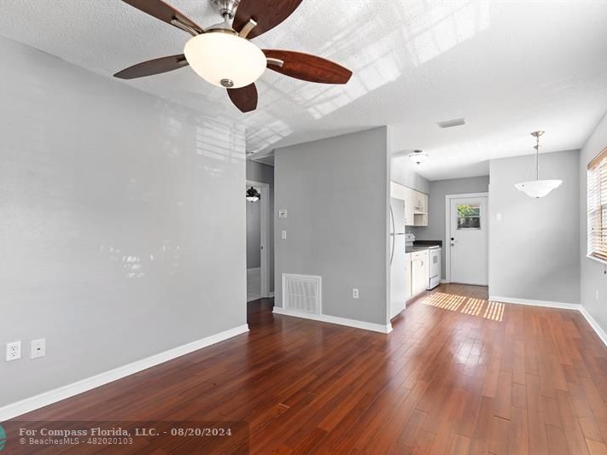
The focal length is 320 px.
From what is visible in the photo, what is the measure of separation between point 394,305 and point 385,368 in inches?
67.8

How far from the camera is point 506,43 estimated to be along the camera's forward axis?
2133 millimetres

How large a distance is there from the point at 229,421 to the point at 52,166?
220 cm

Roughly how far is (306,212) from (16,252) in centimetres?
307

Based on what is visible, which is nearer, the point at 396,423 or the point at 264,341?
the point at 396,423

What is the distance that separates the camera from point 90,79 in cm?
265

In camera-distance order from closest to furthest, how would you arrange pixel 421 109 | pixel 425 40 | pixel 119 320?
pixel 425 40 → pixel 119 320 → pixel 421 109

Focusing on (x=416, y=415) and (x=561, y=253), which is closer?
(x=416, y=415)

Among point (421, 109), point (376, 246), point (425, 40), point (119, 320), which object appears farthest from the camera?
point (376, 246)

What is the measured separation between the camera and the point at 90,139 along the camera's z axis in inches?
104

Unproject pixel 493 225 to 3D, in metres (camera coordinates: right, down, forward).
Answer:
(3.32, -0.03, 5.52)

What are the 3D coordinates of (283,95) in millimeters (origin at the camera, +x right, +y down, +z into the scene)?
(-185, -1227, 2996)

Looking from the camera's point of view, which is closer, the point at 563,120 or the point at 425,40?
the point at 425,40

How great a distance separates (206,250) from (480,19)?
3.05 m

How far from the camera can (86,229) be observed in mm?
2595

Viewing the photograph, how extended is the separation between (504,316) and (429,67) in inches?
146

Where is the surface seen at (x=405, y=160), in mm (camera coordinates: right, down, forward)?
(1879, -1215, 5826)

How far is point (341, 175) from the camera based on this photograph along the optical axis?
4248 millimetres

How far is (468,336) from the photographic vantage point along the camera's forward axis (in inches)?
143

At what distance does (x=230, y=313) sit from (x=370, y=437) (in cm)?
226

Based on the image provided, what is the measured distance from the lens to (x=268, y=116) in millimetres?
3567

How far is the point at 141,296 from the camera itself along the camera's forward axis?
9.62 ft

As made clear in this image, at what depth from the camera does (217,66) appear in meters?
1.49
